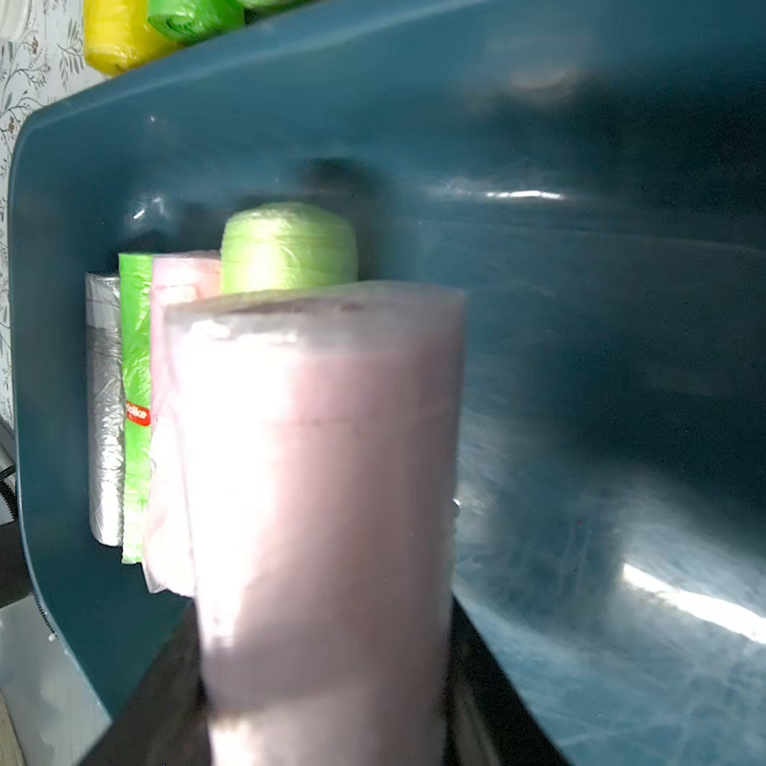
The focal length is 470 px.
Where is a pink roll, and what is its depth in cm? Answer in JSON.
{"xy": [185, 275], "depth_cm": 18.6}
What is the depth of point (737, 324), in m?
0.11
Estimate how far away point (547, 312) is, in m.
0.14
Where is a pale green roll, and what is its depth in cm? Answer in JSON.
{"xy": [289, 246], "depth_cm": 15.2}
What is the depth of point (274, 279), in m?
0.15
